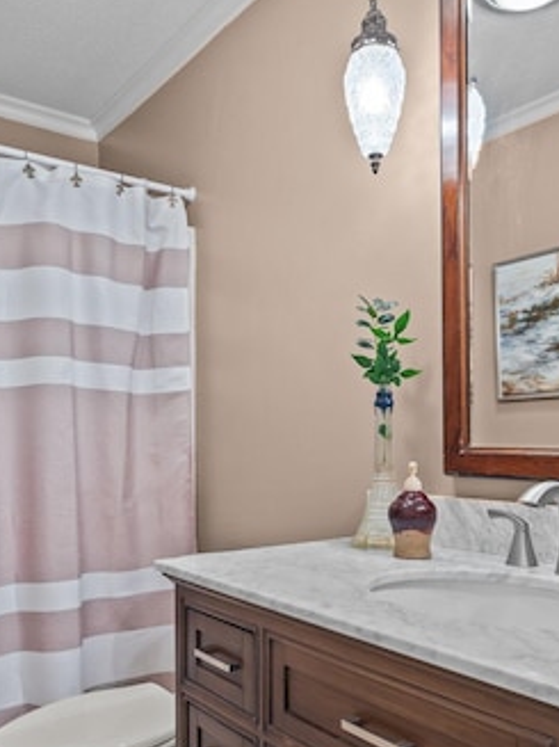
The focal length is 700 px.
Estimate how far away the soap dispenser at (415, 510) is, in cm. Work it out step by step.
Edges: (415, 461), (405, 560)
Actual size ≈ 19.3 cm
Size in the image = √((415 − 405)² + (560 − 461)²) = 100 px
Distance from the camera = focal length × actual size ÷ size in the image = 700 × 19.3 ÷ 100 = 135.1 cm
